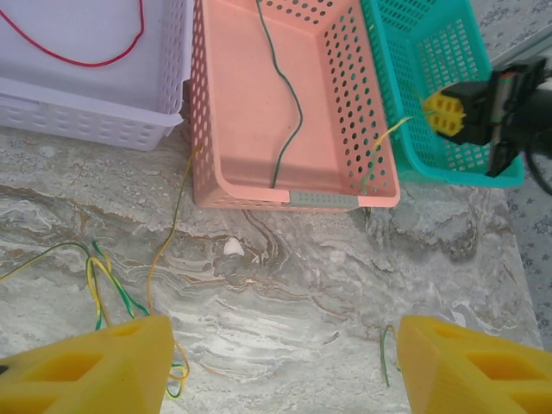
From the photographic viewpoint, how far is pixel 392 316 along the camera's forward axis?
421mm

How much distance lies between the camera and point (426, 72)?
1.960 feet

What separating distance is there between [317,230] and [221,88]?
19.5 centimetres

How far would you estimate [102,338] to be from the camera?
3.00 inches

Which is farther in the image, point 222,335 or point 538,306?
point 538,306

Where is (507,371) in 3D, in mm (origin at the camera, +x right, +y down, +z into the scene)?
(47, 34, 70)

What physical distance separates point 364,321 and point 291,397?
0.124 metres

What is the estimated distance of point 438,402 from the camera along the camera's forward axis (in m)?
0.071

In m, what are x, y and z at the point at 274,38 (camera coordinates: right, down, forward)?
(-0.007, -0.223, 0.443)

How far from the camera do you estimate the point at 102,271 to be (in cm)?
27.2

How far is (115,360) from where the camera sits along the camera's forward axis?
0.219ft

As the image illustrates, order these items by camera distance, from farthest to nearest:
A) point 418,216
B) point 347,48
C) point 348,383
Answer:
point 418,216, point 347,48, point 348,383

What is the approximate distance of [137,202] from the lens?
0.301 m

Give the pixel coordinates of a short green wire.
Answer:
[383,352]

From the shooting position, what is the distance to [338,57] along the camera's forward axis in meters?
0.453

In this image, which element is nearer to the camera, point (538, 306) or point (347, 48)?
point (347, 48)

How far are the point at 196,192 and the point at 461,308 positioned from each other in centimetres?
42.2

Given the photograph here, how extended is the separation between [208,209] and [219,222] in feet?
0.055
